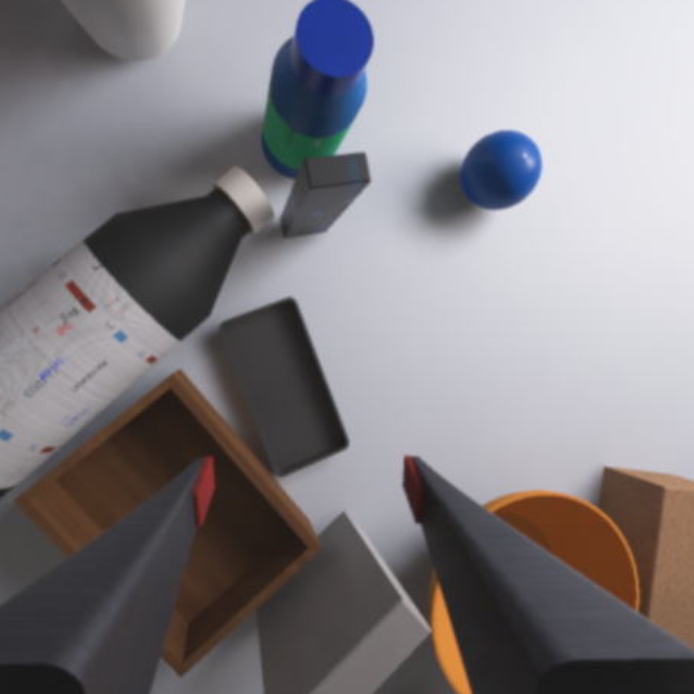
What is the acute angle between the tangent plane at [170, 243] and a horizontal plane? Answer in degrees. 26
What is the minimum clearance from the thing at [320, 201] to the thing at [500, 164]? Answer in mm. 80
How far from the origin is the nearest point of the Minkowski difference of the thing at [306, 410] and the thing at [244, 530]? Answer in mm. 3
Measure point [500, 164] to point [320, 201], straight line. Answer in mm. 110
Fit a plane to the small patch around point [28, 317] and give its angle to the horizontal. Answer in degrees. 25
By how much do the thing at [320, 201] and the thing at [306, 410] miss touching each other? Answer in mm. 34
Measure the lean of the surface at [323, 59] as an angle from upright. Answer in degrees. 90
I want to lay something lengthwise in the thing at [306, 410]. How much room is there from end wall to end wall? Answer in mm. 88
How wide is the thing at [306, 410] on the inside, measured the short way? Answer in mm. 42
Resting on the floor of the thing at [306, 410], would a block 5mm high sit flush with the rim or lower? yes
